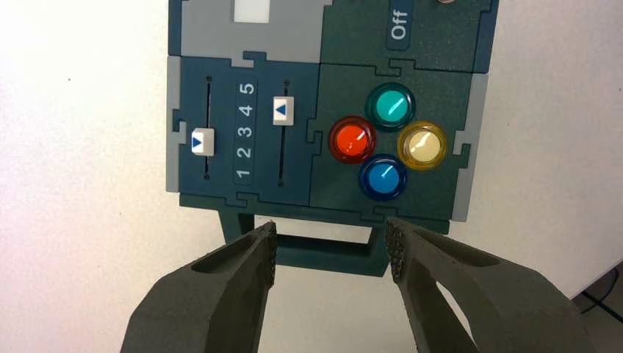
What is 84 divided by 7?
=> 12
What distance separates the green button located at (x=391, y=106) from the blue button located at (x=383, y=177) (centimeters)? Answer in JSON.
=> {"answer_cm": 4.6}
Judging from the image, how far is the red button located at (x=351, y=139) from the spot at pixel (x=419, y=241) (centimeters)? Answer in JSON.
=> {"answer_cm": 11.3}
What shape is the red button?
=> Round
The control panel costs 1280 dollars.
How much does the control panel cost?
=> 1280 dollars
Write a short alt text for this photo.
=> A robot gripper is held over a panel with colored buttons and sliders.
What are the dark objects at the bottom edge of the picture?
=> Gripper fingers
